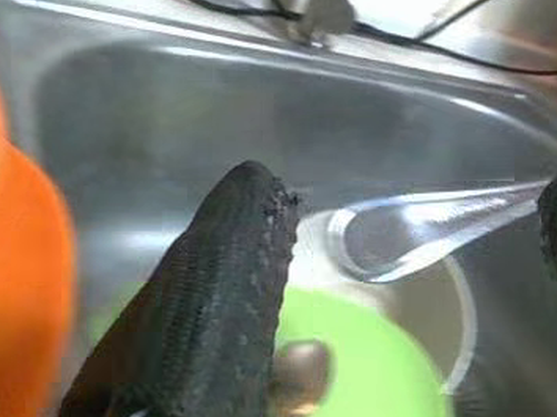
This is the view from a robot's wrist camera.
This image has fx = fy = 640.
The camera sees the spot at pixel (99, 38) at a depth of 41.8 cm.
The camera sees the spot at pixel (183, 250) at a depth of 7.7 cm.
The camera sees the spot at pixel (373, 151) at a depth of 57.8 cm.
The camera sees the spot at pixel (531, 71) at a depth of 71.6 cm.
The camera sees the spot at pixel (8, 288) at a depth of 21.4 cm.
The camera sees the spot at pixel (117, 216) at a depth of 48.4 cm.
